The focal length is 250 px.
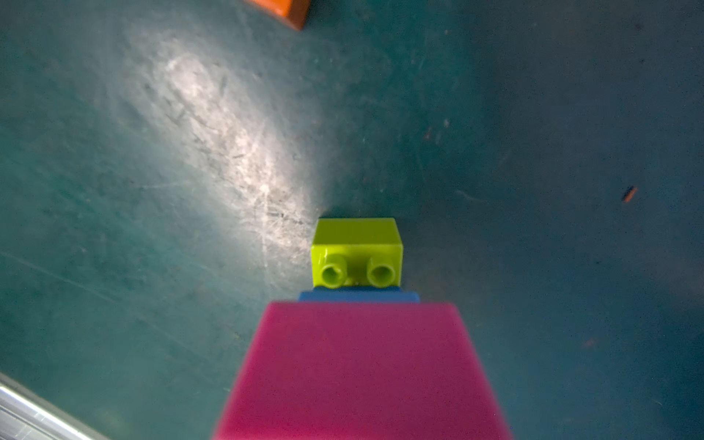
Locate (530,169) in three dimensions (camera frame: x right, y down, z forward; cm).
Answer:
(6.9, -1.6, 9.4)

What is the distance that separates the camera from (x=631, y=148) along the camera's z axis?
0.301 feet

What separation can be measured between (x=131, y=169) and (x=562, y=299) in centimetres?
19.3

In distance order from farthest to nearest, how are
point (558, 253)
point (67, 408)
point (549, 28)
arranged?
point (67, 408) > point (558, 253) > point (549, 28)

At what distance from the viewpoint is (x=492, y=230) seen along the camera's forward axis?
0.104 meters

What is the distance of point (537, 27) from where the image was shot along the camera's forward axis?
76 millimetres

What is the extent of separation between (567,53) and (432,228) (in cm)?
6.9

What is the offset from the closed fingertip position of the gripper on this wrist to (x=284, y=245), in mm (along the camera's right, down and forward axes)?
(-33, -39, 10)

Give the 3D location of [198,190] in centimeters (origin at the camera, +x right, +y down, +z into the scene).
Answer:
(-5.8, -0.9, 9.4)

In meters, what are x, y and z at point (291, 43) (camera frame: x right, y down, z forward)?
(-0.018, -0.050, 0.077)

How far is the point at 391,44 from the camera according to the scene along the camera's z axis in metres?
0.077

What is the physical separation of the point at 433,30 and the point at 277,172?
0.067 metres

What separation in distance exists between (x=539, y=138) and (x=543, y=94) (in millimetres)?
14

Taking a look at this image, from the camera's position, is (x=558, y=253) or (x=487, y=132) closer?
(x=487, y=132)

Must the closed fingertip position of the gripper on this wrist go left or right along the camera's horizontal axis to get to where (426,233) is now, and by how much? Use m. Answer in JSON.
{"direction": "right", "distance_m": 0.027}

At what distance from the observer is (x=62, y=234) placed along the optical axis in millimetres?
100

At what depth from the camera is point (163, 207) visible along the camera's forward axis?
0.097 metres

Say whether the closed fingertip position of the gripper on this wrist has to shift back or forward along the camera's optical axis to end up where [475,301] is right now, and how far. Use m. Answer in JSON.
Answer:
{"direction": "forward", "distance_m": 0.024}

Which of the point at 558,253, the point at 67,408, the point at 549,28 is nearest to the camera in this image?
the point at 549,28

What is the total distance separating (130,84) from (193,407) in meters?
0.161

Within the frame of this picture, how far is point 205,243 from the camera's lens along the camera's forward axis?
103 mm

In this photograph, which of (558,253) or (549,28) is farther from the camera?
(558,253)

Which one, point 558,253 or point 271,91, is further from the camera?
point 558,253

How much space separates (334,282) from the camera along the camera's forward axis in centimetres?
8.3

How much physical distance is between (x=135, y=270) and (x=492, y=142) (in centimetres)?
15.4

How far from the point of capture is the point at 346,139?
0.088 m

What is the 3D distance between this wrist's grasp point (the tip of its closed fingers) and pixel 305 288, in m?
0.037
